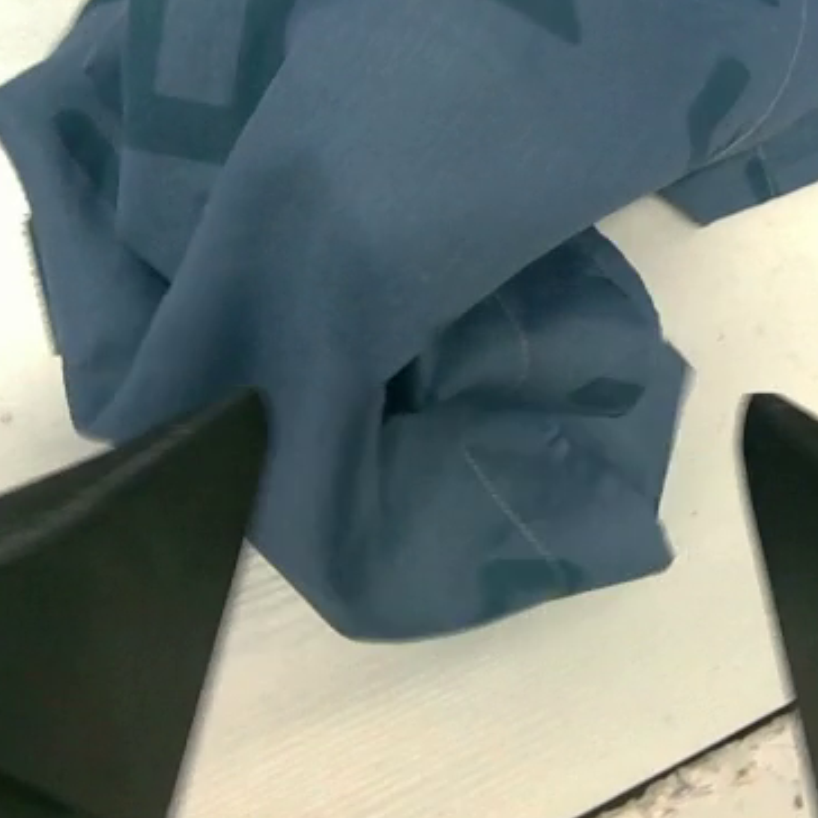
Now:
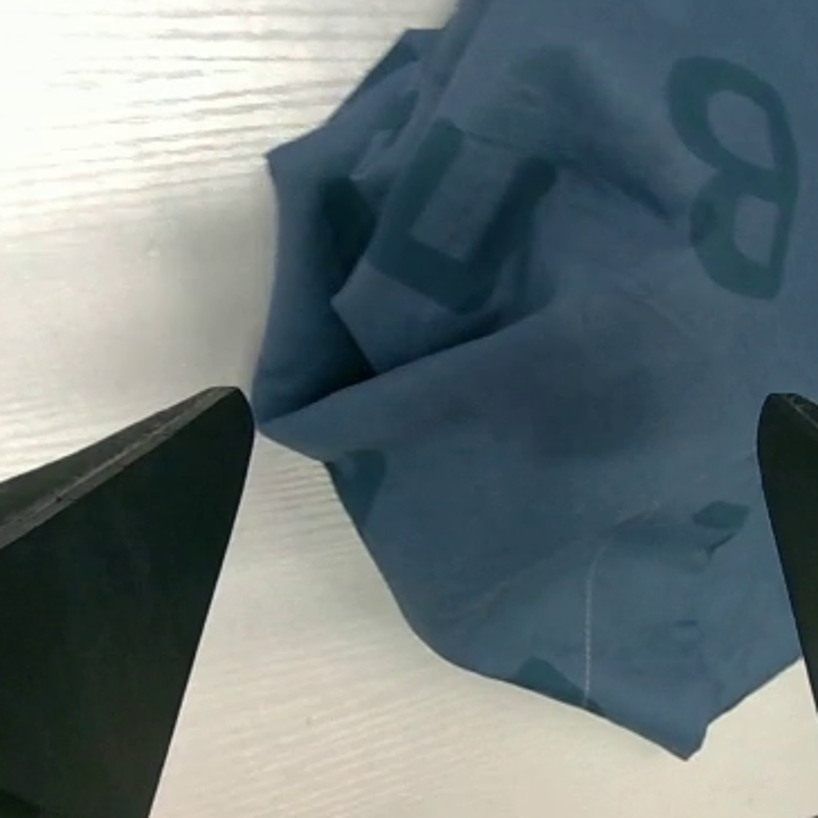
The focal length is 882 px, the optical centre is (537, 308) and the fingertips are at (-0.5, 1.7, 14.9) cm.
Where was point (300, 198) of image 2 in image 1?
[32, 140]
